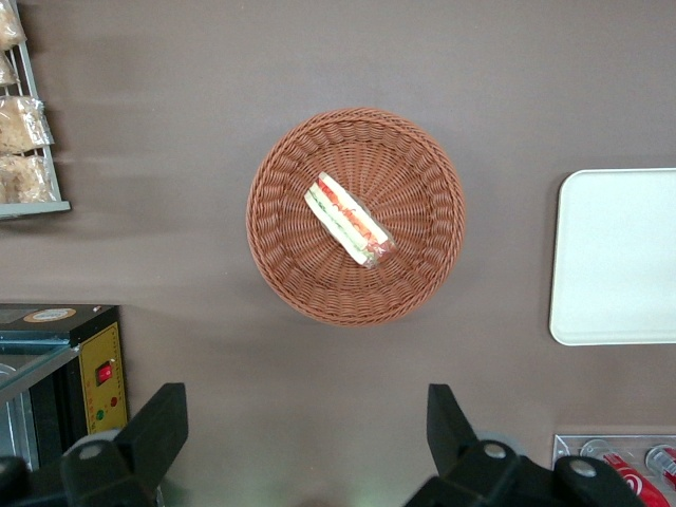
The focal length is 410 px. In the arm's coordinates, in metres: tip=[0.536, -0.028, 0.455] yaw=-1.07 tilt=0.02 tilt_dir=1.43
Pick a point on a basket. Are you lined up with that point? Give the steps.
Basket: pixel (286, 174)
Going straight down, the gripper lands at: (336, 249)
Offset right in the image ~ -0.069 m
Offset up in the image ~ 0.106 m
Image right, in the arm's axes = (cos(yaw), sin(yaw)) = (cos(-1.07), sin(-1.07)) = (0.480, -0.877)
Image up, in the arm's axes = (-sin(yaw), cos(yaw)) = (0.877, 0.480)
Move = offset right * image right + offset up * image up = -0.069 * (0.480, -0.877) + 0.106 * (0.877, 0.480) = (0.060, 0.111) m
New position = tip + move = (0.536, -0.028) + (0.060, 0.111) = (0.596, 0.083) m
Length of the move = sqrt(0.060**2 + 0.111**2) = 0.126 m
Lined up (within 0.02 m)? 0.126 >= 0.02, so no
